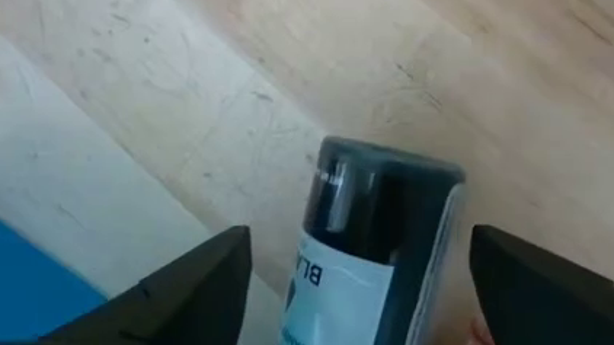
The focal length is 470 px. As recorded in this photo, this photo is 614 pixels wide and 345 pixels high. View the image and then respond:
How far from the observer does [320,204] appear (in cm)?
10.3

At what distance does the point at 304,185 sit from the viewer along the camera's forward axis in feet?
0.458

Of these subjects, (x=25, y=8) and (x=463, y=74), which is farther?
(x=25, y=8)

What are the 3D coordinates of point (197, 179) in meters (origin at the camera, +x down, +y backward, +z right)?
(0.002, -0.147, -0.034)

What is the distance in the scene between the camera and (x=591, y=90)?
0.396ft

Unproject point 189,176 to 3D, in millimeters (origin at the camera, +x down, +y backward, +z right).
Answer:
(1, -147, -36)

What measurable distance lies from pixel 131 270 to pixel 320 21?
0.323 feet

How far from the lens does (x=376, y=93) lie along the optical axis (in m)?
0.133

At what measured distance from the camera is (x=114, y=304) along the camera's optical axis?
0.224ft

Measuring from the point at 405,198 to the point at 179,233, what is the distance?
81 millimetres

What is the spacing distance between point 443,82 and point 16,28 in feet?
0.457

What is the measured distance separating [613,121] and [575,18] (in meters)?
0.029

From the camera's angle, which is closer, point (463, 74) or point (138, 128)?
point (463, 74)

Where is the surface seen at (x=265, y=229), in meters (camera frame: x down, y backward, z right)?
(0.017, -0.143, -0.012)

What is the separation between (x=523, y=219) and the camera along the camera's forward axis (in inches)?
4.99

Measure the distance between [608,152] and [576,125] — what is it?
0.035 ft

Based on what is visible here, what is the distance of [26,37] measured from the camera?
157 mm

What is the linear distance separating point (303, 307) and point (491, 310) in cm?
4.0

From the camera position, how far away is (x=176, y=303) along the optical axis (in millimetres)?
68

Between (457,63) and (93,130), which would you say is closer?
(457,63)

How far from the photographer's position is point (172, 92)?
147mm
